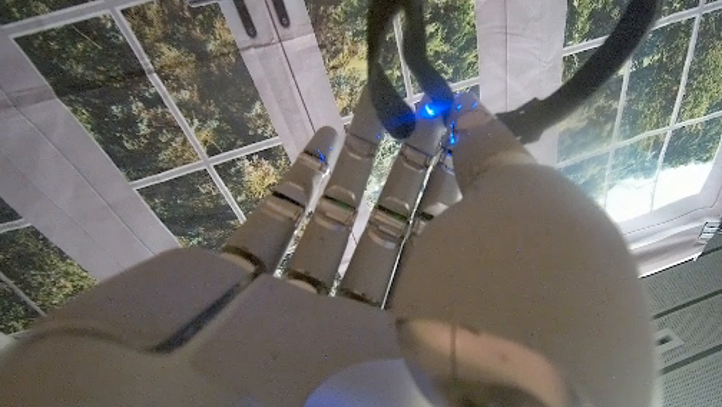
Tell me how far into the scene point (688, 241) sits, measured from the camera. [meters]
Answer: about 0.753 meters
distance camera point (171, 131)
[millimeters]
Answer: about 498 millimeters
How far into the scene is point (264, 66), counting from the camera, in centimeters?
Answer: about 46.6 centimeters
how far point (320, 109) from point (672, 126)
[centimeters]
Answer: about 69.3 centimeters
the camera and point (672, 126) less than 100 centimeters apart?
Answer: yep
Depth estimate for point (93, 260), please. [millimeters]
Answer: about 586 millimeters
